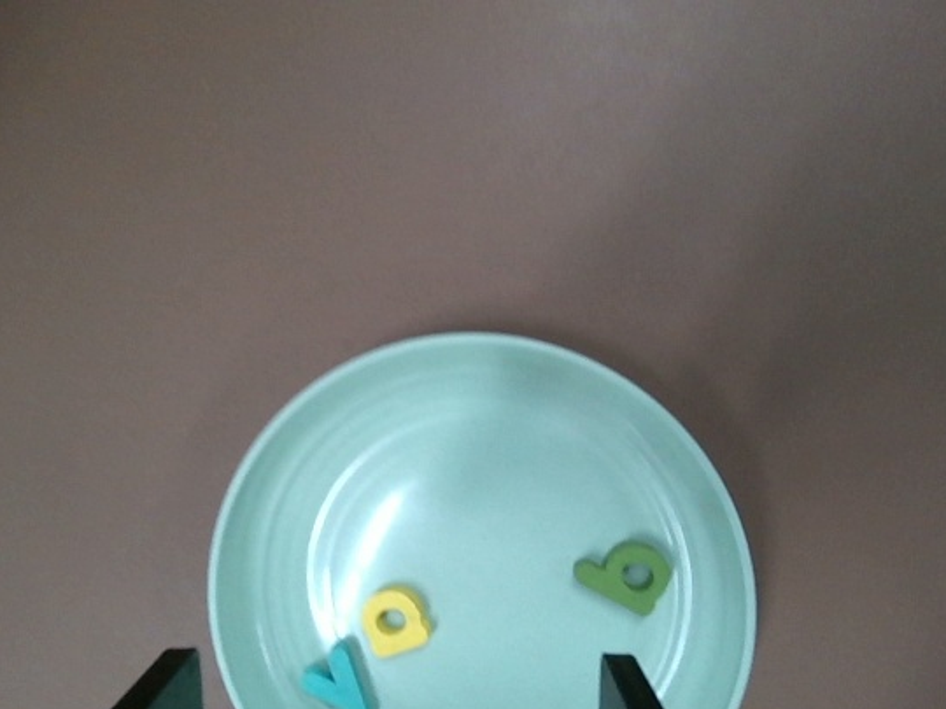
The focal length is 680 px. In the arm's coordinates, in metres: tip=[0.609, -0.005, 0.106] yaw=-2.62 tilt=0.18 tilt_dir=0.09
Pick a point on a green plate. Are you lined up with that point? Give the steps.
Green plate: at (456, 464)
Going straight down, the gripper lands at: (464, 564)
Error right in the picture ≈ -0.003 m
Error up in the picture ≈ 0.040 m
Picture right, in the arm's axes = (cos(yaw), sin(yaw)) = (cos(-2.62), sin(-2.62)) = (-0.867, -0.498)
Picture up, in the arm's axes = (-sin(yaw), cos(yaw)) = (0.498, -0.867)
Move = error right * picture right + error up * picture up = -0.003 * (-0.867, -0.498) + 0.040 * (0.498, -0.867) = (0.023, -0.033) m
Target = tip + move = (0.609, -0.005) + (0.023, -0.033) = (0.632, -0.038) m
Length of the move = sqrt(0.023^2 + (-0.033)^2) = 0.040 m
Lined up (within 0.02 m)? 0.040 >= 0.02, so no
